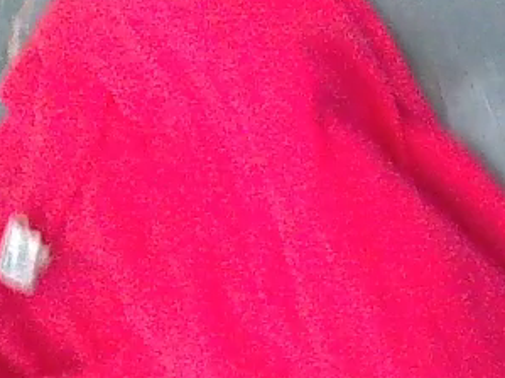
Width-wise, the tag at x=21, y=253 comes in at 19 mm.
